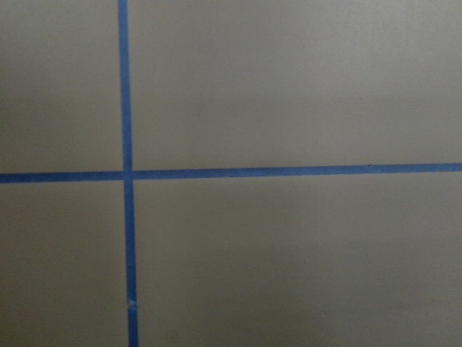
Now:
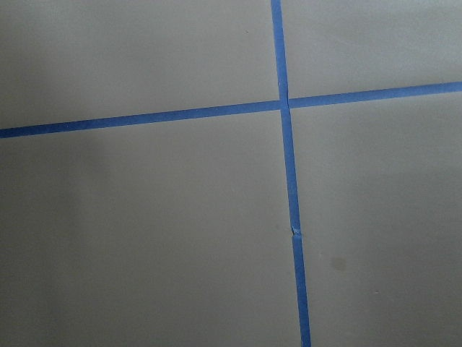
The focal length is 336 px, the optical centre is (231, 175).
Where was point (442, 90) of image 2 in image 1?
[277, 172]
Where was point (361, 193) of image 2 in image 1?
[198, 266]
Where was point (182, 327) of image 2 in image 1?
out of view
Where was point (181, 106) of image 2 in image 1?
[19, 169]
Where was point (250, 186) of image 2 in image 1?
[87, 256]
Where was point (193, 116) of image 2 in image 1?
[32, 181]
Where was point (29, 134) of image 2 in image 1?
out of view
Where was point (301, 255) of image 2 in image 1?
[135, 327]
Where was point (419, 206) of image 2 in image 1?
[252, 280]
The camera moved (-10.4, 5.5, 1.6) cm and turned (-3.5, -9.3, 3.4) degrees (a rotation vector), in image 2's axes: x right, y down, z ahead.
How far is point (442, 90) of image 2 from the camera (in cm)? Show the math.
Same point in image 1: (277, 172)
Lens distortion: small
With the camera's turn undone = (277, 172) rotated by (3.5, 9.3, -3.4) degrees = (334, 146)
Parallax in x = 334 - 442 = -108 px
Pixels from centre = 334 - 231 = 103 px
Depth = (focal length * move right - pixels from centre * move ahead) / parallax = (336 * (-10.4) - 103 * 1.6) / (-108) = (-3494.4 - 164.8) / (-108) = -3659.2 / (-108) = 33.9 cm
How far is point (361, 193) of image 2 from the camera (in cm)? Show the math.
Same point in image 1: (198, 266)
Lens distortion: small
With the camera's turn undone = (198, 266) rotated by (3.5, 9.3, -3.4) degrees = (258, 244)
Parallax in x = 258 - 361 = -103 px
Pixels from centre = 258 - 231 = 27 px
Depth = (focal length * move right - pixels from centre * move ahead) / parallax = (336 * (-10.4) - 27 * 1.6) / (-103) = (-3494.4 - 43.2) / (-103) = -3537.6 / (-103) = 34.3 cm
